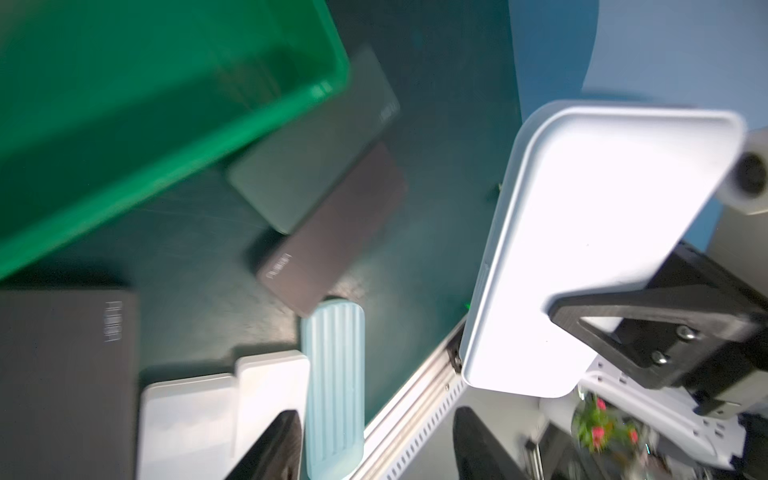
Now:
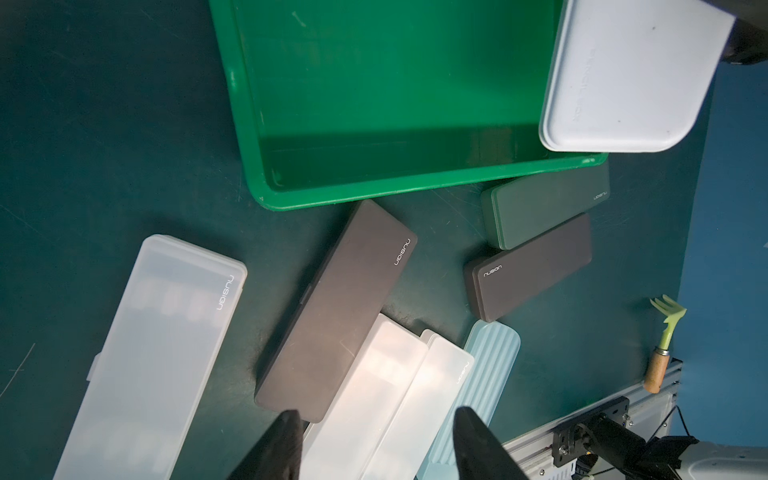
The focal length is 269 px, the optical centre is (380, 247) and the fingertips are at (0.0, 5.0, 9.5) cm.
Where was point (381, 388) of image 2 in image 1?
[198, 457]
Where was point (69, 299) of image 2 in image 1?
out of view
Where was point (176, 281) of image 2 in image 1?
out of view
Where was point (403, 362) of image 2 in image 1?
[217, 416]
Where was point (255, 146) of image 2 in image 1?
out of view
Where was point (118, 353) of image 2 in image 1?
out of view
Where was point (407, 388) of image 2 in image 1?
[233, 435]
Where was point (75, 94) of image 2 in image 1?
out of view
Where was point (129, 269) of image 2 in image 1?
out of view
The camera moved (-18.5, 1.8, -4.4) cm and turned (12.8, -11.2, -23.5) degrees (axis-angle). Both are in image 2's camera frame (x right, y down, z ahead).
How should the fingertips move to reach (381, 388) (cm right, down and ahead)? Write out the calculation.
Match in image 1: (198, 457)
Lens distortion: small
Corrected for the turn = (198, 457) rotated by (-12.8, 11.2, 23.5) degrees = (163, 439)
Parallax in x = 163 - 381 = -218 px
Pixels from centre = 163 - 380 = -217 px
Depth = (focal length × move right - pixels from centre × move ahead) / parallax = (269 × (-18.5) - (-217) × (-4.4)) / (-218) = (-4976.5 - 954.8) / (-218) = -5931.3 / (-218) = 27.2 cm
Right of the camera ≈ 0.1 cm
Down from the camera ≈ 13.3 cm
From the fingertips = (right, down, depth) - fingertips = (0.1, 13.3, 27.2) - (0.0, 5.0, 9.5) = (0.1, 8.3, 17.7) cm
Between the fingers? no
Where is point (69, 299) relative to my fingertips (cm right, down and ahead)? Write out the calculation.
Match in image 1: out of view, so can't triangulate
Depth ≈ 19.1 cm
Right of the camera ≈ -22.2 cm
Down from the camera ≈ 3.4 cm
From the fingertips = (right, down, depth) - fingertips = (-22.2, 3.4, 19.1) - (0.0, 5.0, 9.5) = (-22.2, -1.6, 9.6) cm
Between the fingers? no
